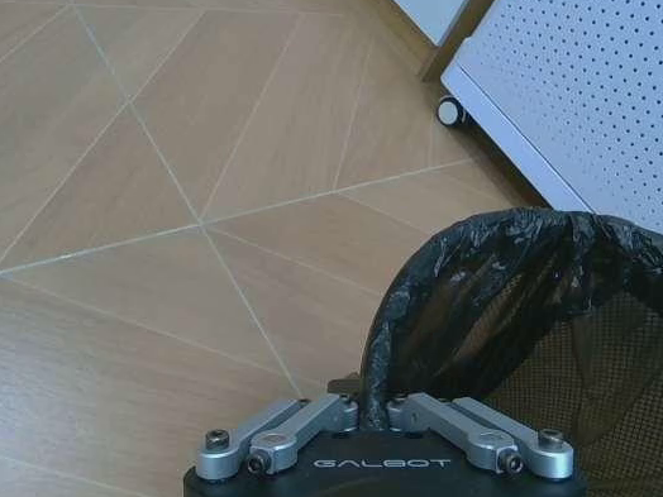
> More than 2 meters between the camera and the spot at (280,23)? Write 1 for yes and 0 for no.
0
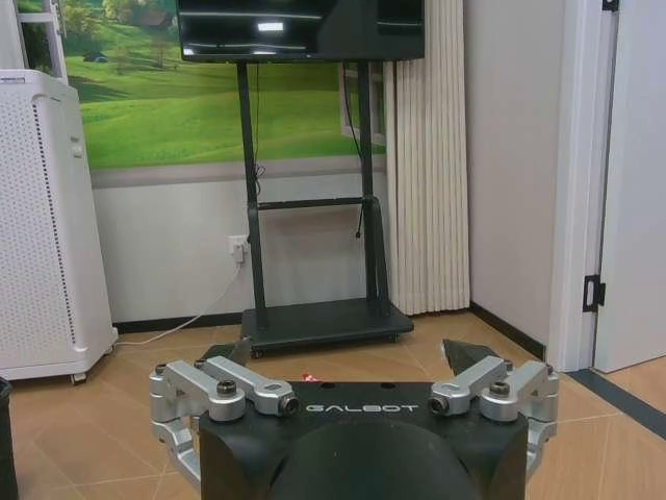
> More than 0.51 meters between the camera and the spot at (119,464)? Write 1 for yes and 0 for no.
1
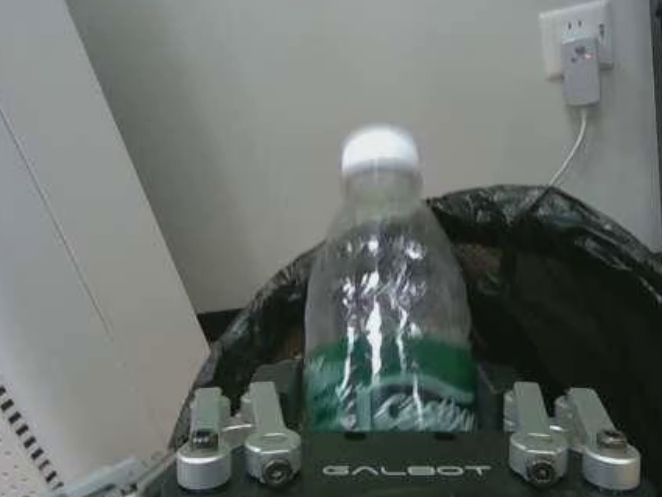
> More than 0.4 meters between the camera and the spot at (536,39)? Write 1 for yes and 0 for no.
1
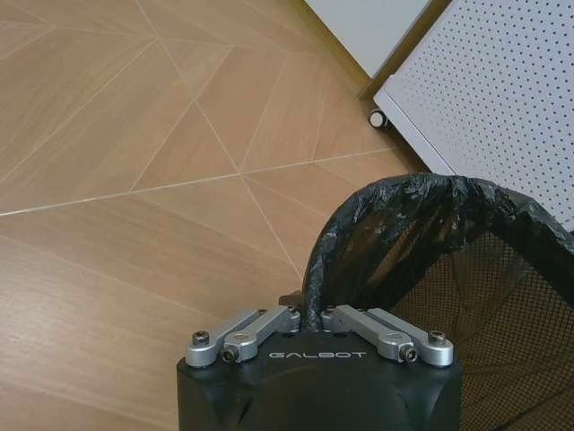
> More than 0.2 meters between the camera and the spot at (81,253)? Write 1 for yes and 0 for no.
1
